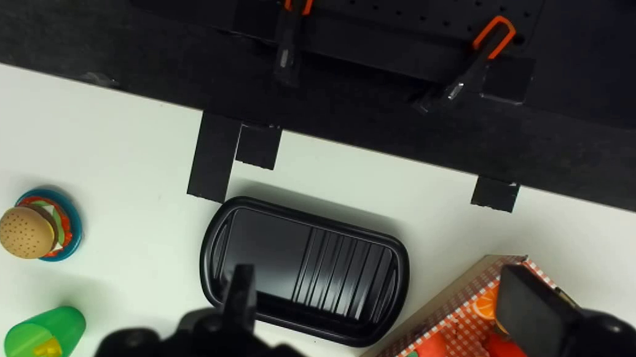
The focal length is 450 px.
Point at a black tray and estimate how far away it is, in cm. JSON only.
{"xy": [330, 264], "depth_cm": 58.0}
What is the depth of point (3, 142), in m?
0.595
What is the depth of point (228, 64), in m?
1.244
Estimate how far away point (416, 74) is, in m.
0.503
